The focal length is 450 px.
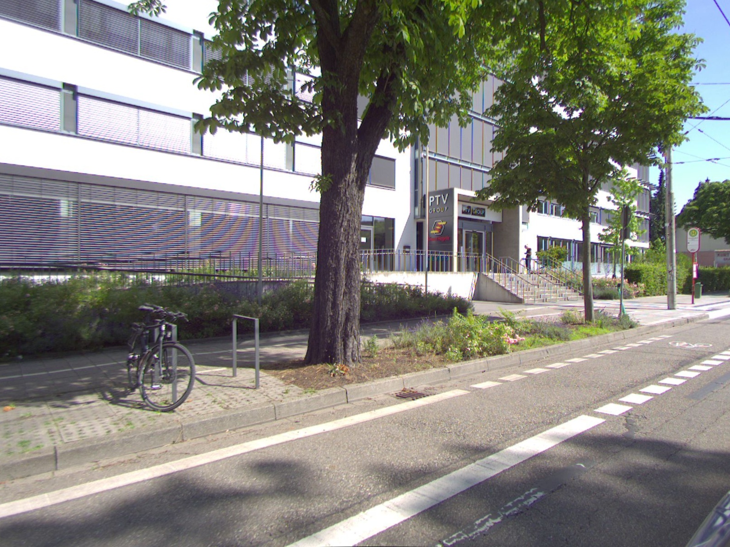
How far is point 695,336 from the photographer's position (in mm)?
10749

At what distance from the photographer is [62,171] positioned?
14.6 metres

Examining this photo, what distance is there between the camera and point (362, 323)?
12248 mm

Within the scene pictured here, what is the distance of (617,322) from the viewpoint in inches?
497

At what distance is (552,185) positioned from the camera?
10738 millimetres

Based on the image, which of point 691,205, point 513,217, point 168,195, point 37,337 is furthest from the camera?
point 691,205

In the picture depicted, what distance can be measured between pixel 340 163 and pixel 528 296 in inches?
642

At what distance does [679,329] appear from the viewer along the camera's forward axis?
41.0 feet

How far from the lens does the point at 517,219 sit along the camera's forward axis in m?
26.5

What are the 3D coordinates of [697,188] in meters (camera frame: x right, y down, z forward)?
(27.34, -6.75, 36.30)

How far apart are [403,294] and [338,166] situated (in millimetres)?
8608

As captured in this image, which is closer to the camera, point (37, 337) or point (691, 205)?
point (37, 337)

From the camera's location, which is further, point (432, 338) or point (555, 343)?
point (555, 343)

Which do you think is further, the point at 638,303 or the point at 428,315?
the point at 638,303

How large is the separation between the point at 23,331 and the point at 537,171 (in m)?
11.7

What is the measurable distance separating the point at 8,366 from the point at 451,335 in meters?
6.90

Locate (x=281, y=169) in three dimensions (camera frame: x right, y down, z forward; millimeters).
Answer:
(-1123, -1361, 6190)

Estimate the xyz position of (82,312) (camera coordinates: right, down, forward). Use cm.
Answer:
(-531, 71, 873)

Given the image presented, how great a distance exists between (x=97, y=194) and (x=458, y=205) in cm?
1702

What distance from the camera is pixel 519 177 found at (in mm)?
12212

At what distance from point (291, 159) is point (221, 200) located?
12.5 metres

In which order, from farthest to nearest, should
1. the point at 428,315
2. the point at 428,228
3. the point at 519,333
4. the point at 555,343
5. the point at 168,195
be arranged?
the point at 428,228 > the point at 168,195 > the point at 428,315 > the point at 519,333 > the point at 555,343

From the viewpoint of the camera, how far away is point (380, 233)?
26363mm
